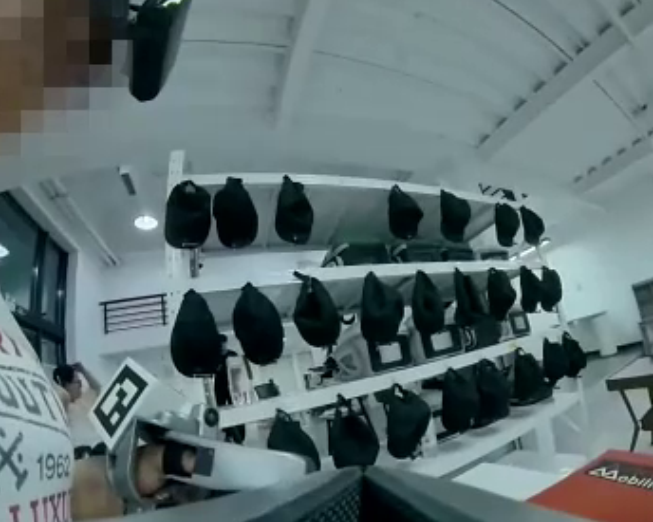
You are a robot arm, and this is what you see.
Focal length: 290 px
### Which is nearer to the camera, would you say: point <272, 160> or point <428, 352>?
point <428, 352>

### Next, the distance between point <412, 243> and point <355, 190>. Answer in feet.
1.3 ft

### How far does the camera sit from point <412, 243>? Answer in feet.
4.6 ft

### Which one is closer to the lens, point <355, 190> or point <602, 175>, in this image?
point <355, 190>

### the depth at point <521, 175>? Answer in feet.
9.6 ft

